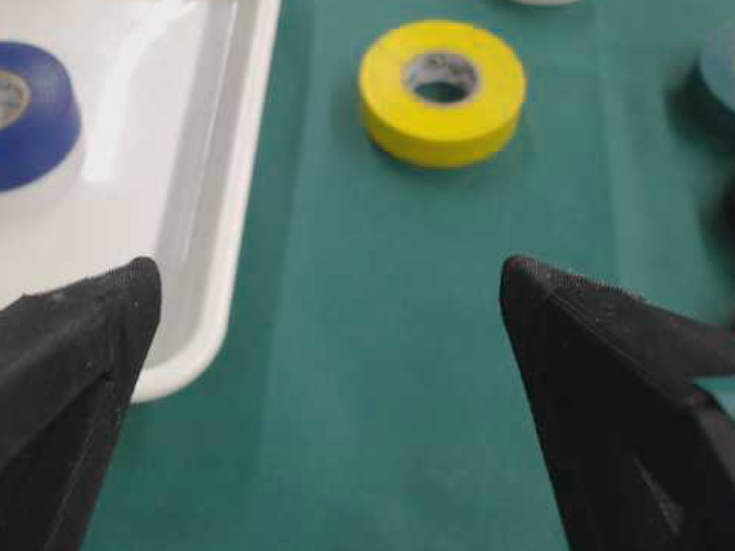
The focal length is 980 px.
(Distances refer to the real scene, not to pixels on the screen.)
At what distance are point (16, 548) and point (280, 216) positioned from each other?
30.0cm

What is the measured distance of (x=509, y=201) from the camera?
428mm

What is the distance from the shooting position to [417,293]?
0.401m

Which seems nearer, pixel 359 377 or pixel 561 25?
pixel 359 377

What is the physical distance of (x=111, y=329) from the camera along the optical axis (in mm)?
141

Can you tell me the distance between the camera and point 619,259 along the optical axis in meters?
0.413

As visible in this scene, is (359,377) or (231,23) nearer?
(359,377)

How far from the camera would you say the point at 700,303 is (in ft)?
1.324

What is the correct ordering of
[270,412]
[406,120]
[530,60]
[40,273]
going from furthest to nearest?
1. [530,60]
2. [406,120]
3. [40,273]
4. [270,412]

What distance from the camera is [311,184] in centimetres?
42.8

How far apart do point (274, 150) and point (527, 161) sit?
4.48 inches

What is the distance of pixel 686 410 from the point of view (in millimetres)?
96

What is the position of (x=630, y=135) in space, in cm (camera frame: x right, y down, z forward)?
(12.0, -6.4, 45.2)

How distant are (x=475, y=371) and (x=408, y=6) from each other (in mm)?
208

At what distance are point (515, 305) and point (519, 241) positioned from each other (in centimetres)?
26.8

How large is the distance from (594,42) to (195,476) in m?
0.289

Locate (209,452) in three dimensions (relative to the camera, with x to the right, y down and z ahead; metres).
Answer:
(-0.058, 0.065, 0.358)

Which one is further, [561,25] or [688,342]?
[561,25]

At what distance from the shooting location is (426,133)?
1.387 ft

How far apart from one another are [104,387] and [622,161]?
0.344 meters

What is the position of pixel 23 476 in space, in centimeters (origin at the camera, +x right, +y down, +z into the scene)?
(-4.7, 2.8, 13.2)

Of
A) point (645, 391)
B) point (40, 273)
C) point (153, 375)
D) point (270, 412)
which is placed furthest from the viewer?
point (40, 273)

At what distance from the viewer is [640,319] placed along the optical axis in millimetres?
124
